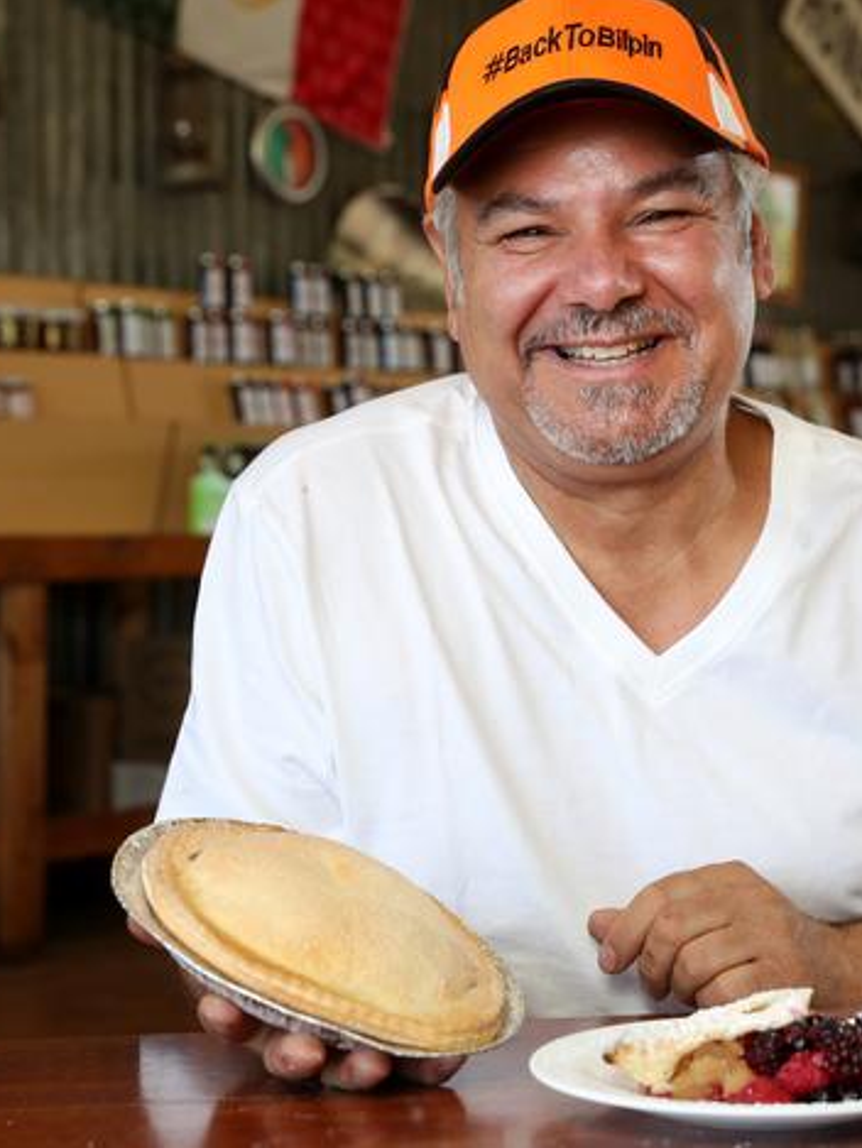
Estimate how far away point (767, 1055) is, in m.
1.093
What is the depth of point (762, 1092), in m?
1.064
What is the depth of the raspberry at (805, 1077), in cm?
106.2
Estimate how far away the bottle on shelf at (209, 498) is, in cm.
646.1
